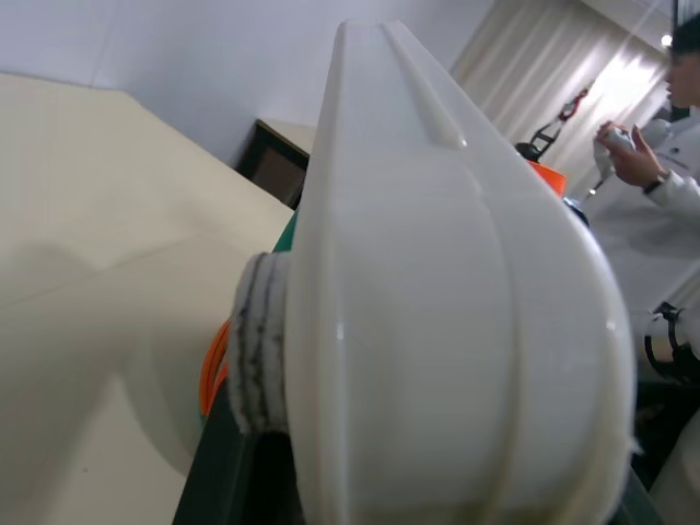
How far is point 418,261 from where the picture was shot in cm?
6.3

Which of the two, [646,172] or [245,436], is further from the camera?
[646,172]

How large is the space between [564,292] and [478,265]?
13mm

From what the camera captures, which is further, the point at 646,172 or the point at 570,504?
the point at 646,172

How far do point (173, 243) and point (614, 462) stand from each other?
40.6cm

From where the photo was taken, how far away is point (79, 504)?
0.197 metres

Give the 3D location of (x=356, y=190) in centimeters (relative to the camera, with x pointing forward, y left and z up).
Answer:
(7.3, -0.1, 1.2)

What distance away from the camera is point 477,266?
0.207 ft

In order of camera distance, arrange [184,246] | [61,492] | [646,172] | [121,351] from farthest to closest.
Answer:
1. [646,172]
2. [184,246]
3. [121,351]
4. [61,492]

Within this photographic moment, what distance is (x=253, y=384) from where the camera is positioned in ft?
0.202

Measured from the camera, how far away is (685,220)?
2.911 ft

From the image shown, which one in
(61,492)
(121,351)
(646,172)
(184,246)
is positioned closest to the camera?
(61,492)

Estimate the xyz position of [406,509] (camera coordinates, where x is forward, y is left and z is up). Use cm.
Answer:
(6.2, -0.8, -3.6)

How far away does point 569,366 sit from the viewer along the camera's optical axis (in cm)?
5.9

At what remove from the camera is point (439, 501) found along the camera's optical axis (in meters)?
0.063

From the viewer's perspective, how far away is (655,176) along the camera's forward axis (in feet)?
2.858

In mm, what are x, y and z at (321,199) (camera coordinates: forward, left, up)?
(73, 5, 11)

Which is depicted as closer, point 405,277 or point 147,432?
point 405,277

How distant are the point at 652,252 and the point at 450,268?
106.3 centimetres

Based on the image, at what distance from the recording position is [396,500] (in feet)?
0.200

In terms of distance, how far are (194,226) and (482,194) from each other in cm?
42.6

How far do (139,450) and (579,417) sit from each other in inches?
9.51

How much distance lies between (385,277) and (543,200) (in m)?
0.033
